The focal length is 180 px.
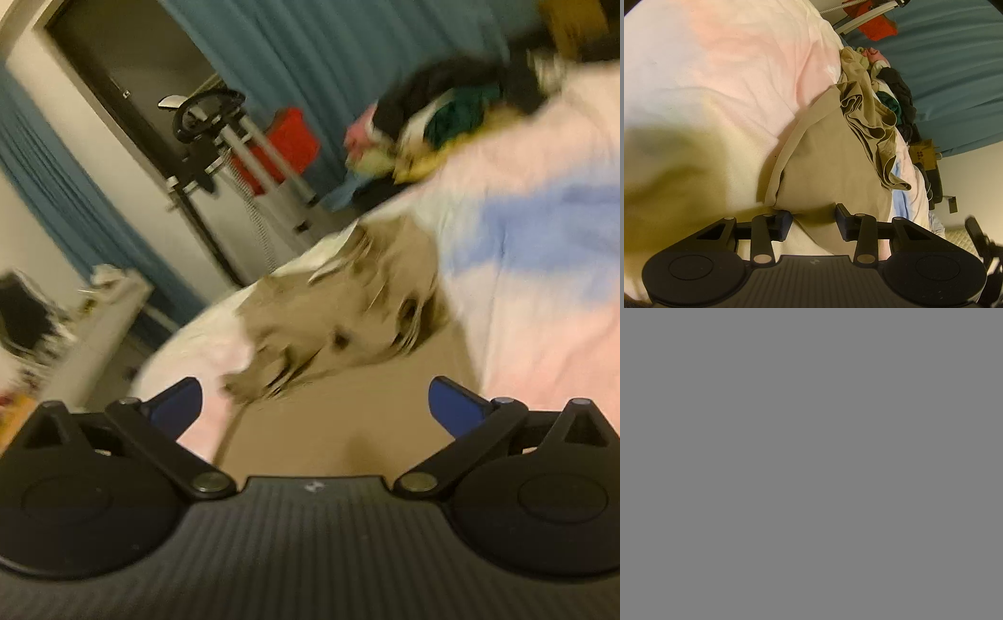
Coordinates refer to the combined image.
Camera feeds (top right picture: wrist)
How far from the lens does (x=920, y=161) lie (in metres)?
1.510

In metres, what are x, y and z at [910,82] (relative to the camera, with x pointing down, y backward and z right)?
(-0.714, -1.273, 0.839)

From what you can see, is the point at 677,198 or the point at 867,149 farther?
the point at 867,149

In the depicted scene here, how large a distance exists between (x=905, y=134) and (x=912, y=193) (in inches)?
28.88

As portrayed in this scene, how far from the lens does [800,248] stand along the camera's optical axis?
145mm

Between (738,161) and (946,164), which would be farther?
(946,164)

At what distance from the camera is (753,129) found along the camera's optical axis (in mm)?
131

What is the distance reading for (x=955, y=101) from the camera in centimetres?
117.6

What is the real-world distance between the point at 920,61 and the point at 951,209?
1422 mm

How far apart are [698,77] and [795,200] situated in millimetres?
123

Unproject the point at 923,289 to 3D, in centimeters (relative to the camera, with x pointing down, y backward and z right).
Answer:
(4.0, -3.7, 3.4)

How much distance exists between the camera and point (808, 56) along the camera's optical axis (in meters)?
0.228

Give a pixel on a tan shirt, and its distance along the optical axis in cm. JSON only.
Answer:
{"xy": [830, 161], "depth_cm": 16.9}

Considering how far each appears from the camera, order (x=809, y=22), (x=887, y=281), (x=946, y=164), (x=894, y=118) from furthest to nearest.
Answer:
(x=946, y=164)
(x=894, y=118)
(x=809, y=22)
(x=887, y=281)

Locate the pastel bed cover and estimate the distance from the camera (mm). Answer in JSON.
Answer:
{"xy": [719, 78], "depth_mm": 113}

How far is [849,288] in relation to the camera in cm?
4.5

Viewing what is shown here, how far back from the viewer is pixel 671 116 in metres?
0.081

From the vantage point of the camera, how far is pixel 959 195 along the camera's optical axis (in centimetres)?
133.7

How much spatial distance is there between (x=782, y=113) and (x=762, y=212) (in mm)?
90
